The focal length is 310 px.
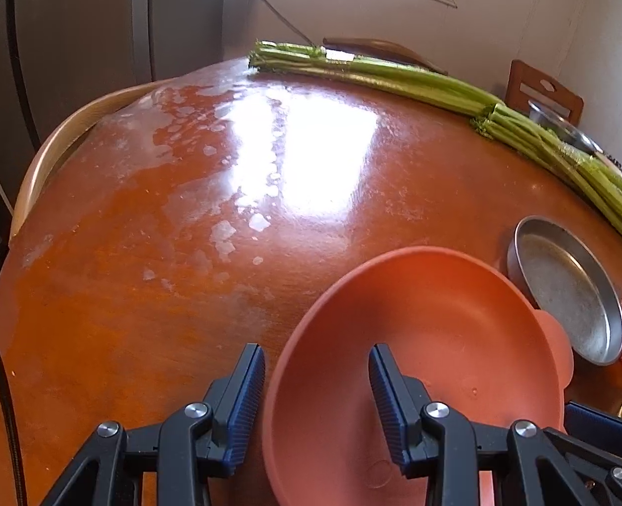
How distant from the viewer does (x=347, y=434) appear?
107mm

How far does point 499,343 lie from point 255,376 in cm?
12.5

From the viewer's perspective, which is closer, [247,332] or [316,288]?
[247,332]

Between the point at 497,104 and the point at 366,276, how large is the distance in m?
0.43

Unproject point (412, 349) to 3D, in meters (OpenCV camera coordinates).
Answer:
(0.050, 0.047, 0.138)

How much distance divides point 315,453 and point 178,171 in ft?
0.69

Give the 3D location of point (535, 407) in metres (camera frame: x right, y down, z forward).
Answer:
(0.112, 0.075, 0.107)

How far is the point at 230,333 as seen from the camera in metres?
0.14

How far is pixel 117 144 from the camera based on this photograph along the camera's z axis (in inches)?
9.42

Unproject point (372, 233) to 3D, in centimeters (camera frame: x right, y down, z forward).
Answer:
(4.0, -1.3, 19.6)

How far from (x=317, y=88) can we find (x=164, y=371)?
384mm

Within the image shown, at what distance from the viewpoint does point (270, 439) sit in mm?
85

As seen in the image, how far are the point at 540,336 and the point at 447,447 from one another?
0.357 feet

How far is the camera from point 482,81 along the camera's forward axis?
3.442ft

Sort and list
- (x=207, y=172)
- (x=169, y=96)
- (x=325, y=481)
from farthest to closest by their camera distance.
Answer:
(x=169, y=96) → (x=207, y=172) → (x=325, y=481)

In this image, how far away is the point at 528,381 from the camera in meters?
0.12

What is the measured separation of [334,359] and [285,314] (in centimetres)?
3.8

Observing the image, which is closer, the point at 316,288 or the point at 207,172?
the point at 316,288

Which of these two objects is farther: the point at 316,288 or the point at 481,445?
the point at 316,288

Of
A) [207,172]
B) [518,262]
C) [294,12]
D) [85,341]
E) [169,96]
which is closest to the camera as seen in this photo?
[85,341]

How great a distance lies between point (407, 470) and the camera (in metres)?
0.06

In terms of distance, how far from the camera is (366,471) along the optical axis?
98mm

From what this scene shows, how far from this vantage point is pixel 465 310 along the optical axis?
14.6 cm
